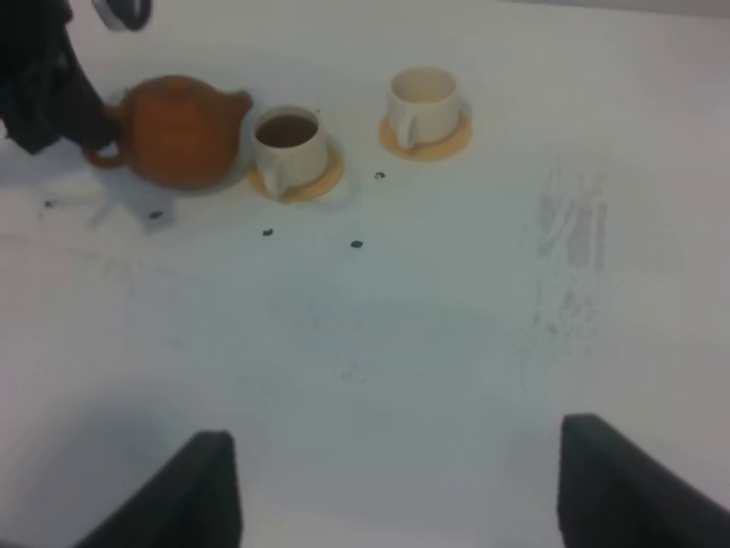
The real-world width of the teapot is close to nine centimetres.
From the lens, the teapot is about forty-seven centimetres away.
